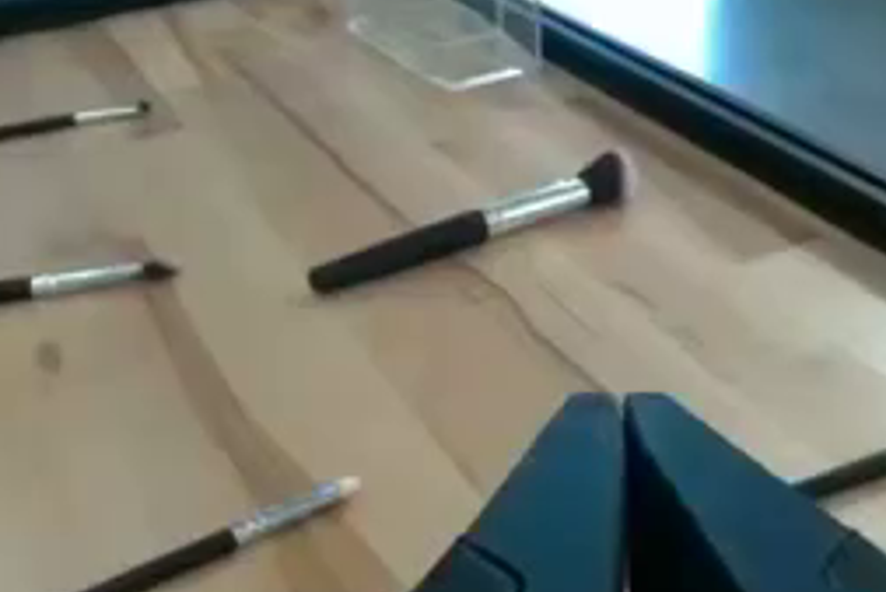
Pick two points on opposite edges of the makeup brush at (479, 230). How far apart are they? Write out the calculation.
Actual span ~ 13.2 cm
Edges: (320, 293), (633, 170)
Span in the image = sqrt((633 - 320)**2 + (293 - 170)**2) = 336 px
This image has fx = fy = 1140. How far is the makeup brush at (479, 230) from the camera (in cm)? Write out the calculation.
Distance from the camera = focal length * actual span / span in the image = 1140 * 13.2 / 336 = 44.8 cm
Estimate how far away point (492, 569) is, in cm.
7.0
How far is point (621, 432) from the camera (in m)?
0.10
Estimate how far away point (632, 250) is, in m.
0.42
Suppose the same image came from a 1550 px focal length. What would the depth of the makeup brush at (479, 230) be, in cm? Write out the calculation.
Distance from the camera = focal length * actual span / span in the image = 1550 * 13.2 / 336 = 60.9 cm
